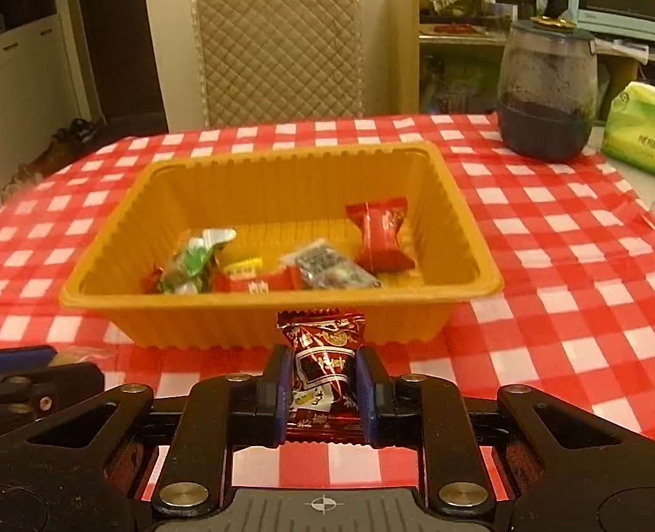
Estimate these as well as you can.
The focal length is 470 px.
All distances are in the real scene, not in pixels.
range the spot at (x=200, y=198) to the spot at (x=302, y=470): 11.0 in.
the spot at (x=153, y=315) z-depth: 11.2 in.
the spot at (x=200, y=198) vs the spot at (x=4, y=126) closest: The spot at (x=200, y=198).
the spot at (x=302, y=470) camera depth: 9.7 in.
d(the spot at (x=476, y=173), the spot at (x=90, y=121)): 124.3 in.
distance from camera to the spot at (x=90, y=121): 115.0 in.
